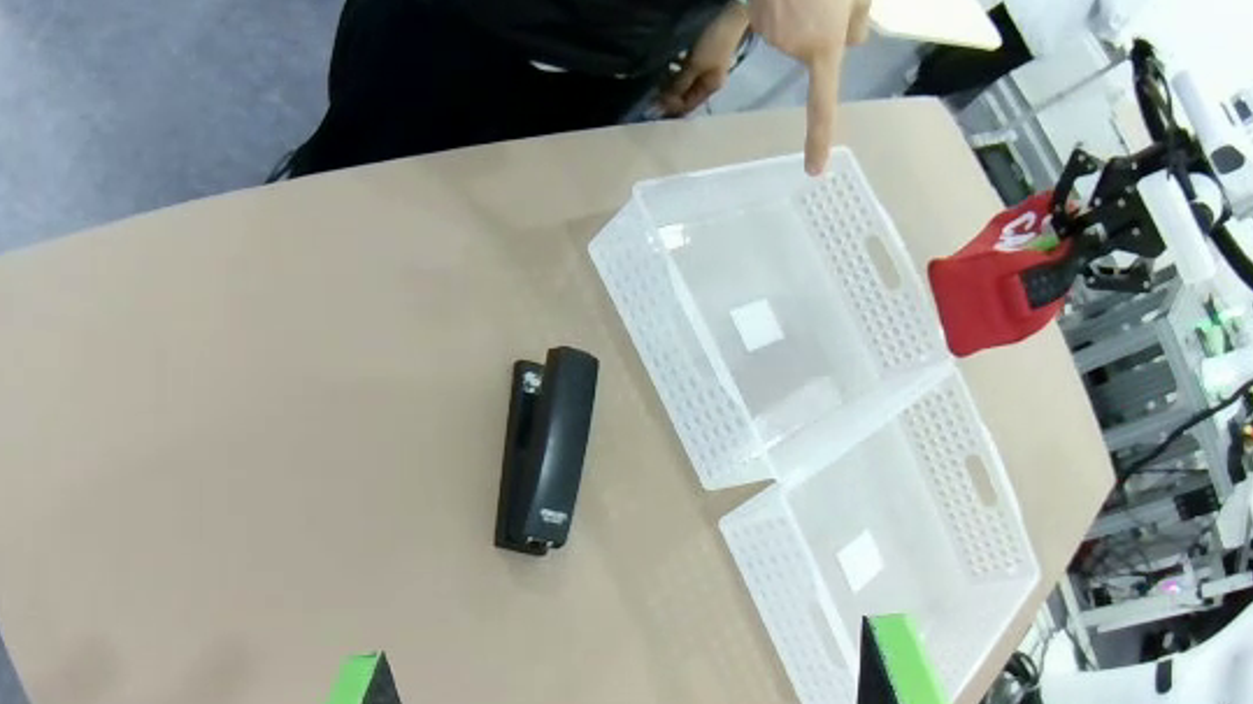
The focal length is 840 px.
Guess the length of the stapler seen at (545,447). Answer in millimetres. That's around 117 millimetres.
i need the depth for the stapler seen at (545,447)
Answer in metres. It's 0.462 metres away.
